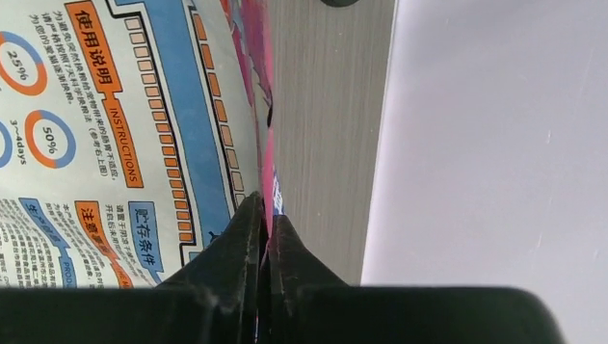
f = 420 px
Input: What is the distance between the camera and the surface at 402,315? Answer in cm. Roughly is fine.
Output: 3 cm.
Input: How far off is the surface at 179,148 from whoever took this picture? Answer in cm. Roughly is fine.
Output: 16 cm.
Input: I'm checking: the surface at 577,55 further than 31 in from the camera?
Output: No.
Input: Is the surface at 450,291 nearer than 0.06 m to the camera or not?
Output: Yes.
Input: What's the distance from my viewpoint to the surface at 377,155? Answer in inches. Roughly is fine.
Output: 26 in.
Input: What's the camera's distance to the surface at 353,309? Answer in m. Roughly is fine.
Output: 0.03 m.
